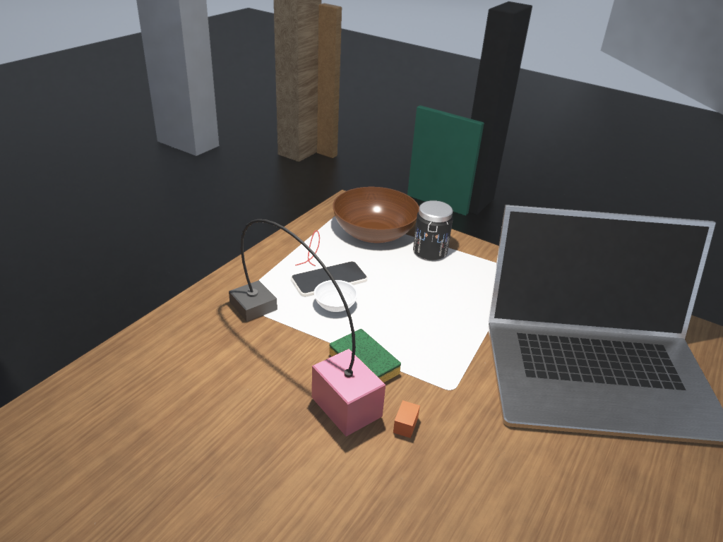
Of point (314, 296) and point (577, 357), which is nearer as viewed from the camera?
point (577, 357)

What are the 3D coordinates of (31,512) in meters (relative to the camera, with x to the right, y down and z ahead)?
(-0.425, 0.310, 0.784)

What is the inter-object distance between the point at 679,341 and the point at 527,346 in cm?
28.7

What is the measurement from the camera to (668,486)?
0.867 m

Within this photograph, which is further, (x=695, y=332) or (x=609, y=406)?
(x=695, y=332)

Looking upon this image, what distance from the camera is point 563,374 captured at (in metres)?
1.022

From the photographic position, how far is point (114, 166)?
3.475 metres

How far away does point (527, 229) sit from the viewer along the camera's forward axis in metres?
1.067

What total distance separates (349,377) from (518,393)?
0.284 metres

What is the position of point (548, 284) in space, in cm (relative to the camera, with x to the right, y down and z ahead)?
(33.8, 2.5, 109.7)

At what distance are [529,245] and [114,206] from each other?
8.453ft

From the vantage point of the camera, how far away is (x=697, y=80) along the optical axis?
16.215ft

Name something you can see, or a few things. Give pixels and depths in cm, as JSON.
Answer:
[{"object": "phone", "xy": [319, 276], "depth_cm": 122.3}, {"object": "bowl", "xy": [331, 296], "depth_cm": 117.6}]

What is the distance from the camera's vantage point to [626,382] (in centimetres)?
101.4

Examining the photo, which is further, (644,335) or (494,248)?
(494,248)

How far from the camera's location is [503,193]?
344.8 centimetres

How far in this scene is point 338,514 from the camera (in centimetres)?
80.4

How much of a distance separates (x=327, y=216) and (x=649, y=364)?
29.61 inches
